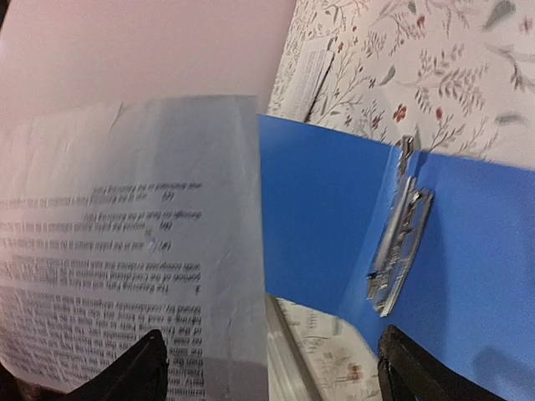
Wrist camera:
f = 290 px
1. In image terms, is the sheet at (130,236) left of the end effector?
yep
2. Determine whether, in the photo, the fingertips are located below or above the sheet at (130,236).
below
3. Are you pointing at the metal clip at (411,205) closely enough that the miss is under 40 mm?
nope
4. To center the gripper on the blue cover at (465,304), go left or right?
right
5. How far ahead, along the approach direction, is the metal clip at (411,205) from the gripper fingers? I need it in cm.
about 10.0 cm
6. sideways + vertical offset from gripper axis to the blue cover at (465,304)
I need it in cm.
11.0 cm right; 2.1 cm down
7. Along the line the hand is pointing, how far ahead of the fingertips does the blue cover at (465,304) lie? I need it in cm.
about 2.8 cm
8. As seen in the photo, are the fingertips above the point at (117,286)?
nope
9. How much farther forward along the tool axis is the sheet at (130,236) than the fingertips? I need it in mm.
about 35 mm
